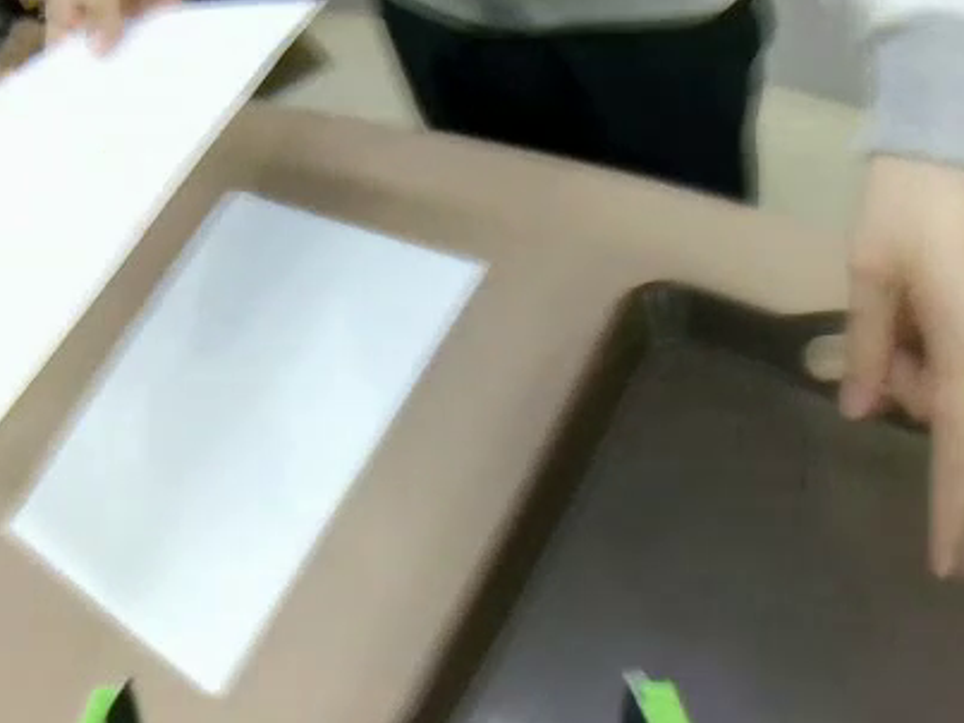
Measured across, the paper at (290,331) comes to 29.0 cm.
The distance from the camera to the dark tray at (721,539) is 39.2 cm.
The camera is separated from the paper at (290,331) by 53.9 cm.
